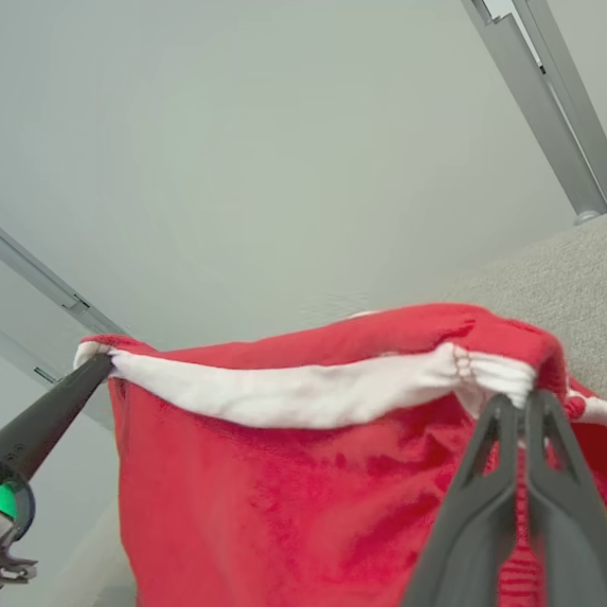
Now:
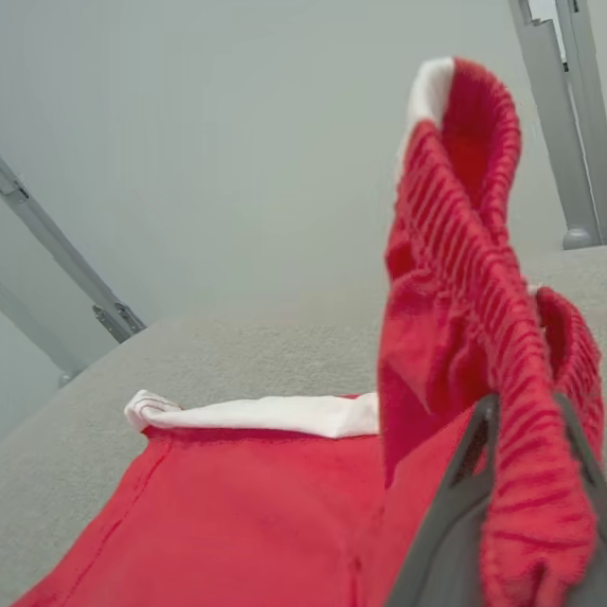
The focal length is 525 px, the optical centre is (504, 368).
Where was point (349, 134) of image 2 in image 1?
[349, 176]
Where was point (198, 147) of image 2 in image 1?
[221, 224]
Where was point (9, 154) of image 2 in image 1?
[64, 270]
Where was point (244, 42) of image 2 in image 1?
[237, 117]
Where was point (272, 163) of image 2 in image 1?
[288, 222]
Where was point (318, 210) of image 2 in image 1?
[339, 255]
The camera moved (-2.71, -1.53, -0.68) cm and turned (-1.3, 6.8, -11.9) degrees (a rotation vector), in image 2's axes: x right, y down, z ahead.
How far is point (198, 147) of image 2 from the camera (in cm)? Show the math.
In image 1: (221, 224)
Lens distortion: too large to triangulate
Depth ≈ 75.1 cm
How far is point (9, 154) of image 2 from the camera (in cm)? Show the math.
In image 1: (64, 270)
Lens distortion: too large to triangulate
Depth ≈ 86.7 cm
